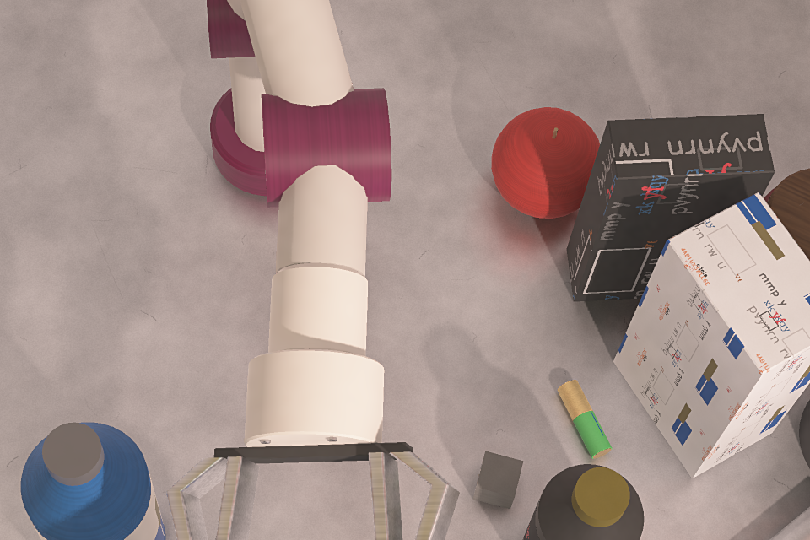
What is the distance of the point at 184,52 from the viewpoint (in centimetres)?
115.0

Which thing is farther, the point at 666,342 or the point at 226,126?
the point at 226,126

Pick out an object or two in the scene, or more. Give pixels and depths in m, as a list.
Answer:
- bottle (90,486): 0.856 m

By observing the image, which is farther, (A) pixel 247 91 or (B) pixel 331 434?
(A) pixel 247 91

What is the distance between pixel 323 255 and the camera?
81.5 centimetres

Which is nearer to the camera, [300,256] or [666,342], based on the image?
[300,256]

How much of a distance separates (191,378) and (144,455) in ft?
0.191

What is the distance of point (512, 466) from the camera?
1.007 m

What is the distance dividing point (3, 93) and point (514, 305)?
0.380 m

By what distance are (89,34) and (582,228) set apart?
379mm

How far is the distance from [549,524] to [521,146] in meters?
0.264

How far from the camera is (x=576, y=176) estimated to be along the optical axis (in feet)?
3.470

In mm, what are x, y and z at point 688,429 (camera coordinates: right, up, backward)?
(173, -97, -1003)

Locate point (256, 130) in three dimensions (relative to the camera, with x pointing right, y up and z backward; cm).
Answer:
(-9.5, 9.0, -105.6)

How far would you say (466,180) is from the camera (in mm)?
1118

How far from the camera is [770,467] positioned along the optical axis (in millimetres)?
1042

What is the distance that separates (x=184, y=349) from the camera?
3.461 feet

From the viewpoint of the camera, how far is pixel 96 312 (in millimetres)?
1063
